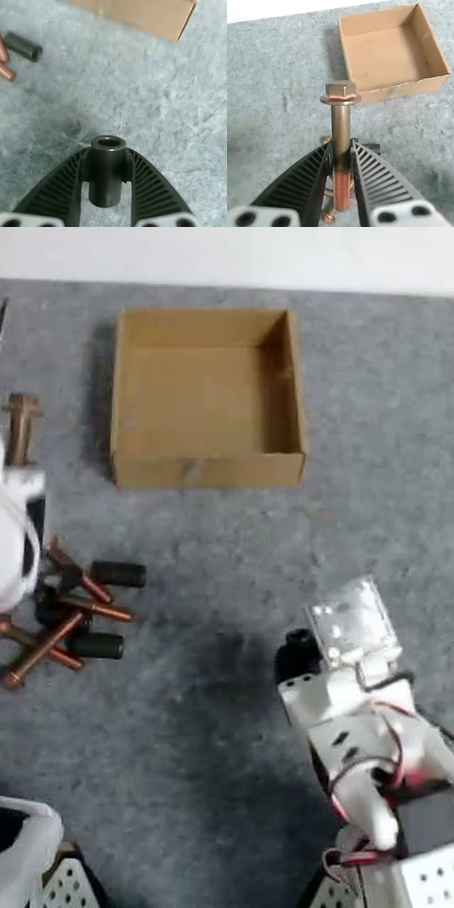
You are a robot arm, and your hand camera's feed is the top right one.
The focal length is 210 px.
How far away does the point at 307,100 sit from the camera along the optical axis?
379mm

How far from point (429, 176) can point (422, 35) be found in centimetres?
24.4

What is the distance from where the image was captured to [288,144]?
35.2 centimetres

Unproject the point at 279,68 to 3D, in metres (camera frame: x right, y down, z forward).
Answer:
(-0.115, -0.085, 0.410)

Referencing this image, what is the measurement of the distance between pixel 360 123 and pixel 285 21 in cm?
27.4

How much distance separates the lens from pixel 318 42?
0.424m

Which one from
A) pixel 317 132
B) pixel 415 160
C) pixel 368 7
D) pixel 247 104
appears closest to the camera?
pixel 415 160

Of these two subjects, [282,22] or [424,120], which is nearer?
[424,120]

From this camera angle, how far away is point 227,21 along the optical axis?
0.459 metres

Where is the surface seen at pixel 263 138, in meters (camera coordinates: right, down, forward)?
(-0.129, 0.041, 0.361)

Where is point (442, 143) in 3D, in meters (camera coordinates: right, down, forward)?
(0.158, 0.046, 0.328)

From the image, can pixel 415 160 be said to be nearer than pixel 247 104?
Yes

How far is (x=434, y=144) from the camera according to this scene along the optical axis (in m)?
0.328

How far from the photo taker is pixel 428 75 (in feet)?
1.217

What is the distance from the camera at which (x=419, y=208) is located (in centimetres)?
7.6

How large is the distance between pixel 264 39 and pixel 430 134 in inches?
14.36

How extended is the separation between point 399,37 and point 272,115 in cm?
27.6

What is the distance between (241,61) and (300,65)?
0.389 ft

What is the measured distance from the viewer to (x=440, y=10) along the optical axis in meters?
0.424

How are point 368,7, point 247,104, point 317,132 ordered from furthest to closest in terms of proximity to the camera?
point 368,7 > point 247,104 > point 317,132

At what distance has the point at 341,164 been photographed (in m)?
0.123

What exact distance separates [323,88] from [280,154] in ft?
0.445
